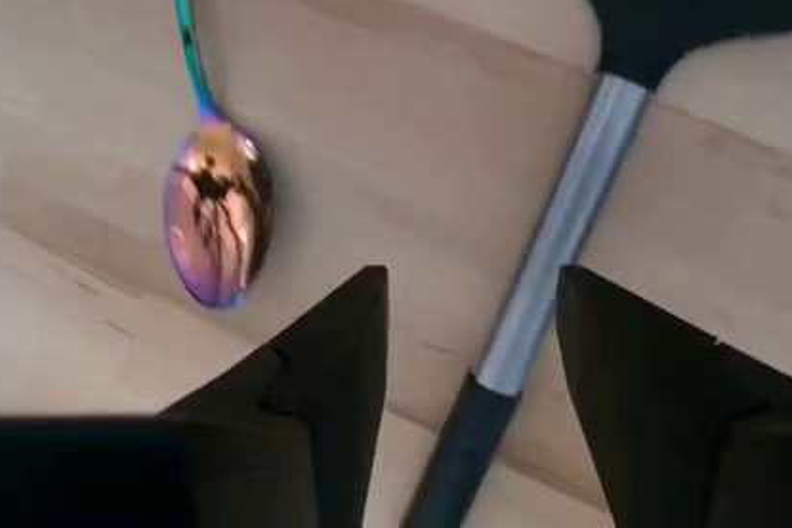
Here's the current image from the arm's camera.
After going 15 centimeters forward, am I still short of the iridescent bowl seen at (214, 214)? No.
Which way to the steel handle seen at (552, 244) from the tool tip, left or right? Right.
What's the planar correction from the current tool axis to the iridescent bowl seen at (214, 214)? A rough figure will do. Left: 8 centimeters; down: 2 centimeters.
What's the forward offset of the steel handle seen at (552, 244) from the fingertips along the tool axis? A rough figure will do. 8 centimeters.
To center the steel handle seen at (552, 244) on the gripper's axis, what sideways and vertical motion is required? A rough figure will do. Right: 3 centimeters; down: 3 centimeters.
